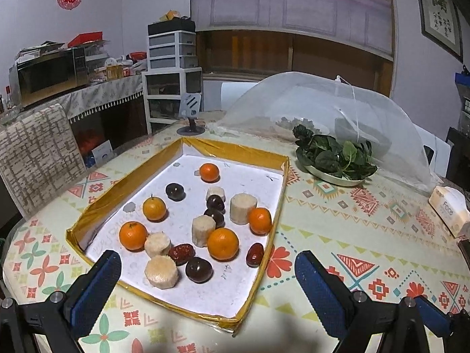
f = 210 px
**The dark round fruit at 199,271: how wide, in mm?**
Around 28 mm

**Say how far the dark round fruit at 199,271 is from the yellow-rimmed tray at 220,302. (Unit: mm)**
Around 39 mm

